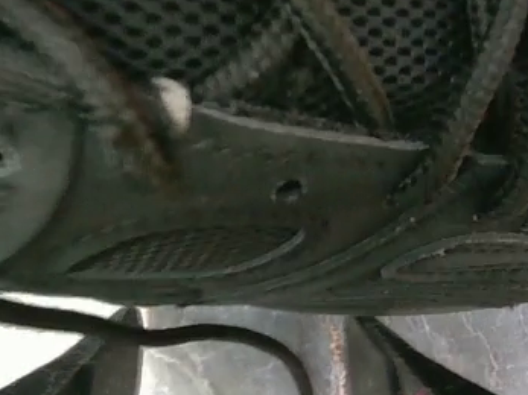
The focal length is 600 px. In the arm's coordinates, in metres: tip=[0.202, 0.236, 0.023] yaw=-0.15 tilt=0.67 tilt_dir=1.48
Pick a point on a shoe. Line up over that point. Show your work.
Shoe: at (359, 96)
Where the gripper would land: (244, 312)
Gap right in the picture ≈ 0.017 m
Gap up in the picture ≈ 0.052 m
Picture right, in the arm's axes = (cos(yaw), sin(yaw)) = (cos(-0.15), sin(-0.15)) = (0.989, -0.149)
Picture up, in the arm's axes = (-sin(yaw), cos(yaw)) = (0.149, 0.989)
Move = gap right × picture right + gap up × picture up = 0.017 × (0.989, -0.149) + 0.052 × (0.149, 0.989) = (0.025, 0.049) m
Target = tip + move = (0.202, 0.236) + (0.025, 0.049) = (0.227, 0.285) m
Length of the move = √(0.025² + 0.049²) = 0.055 m
Already lined up (within 0.02 m)? 0.055 ≥ 0.02, so no
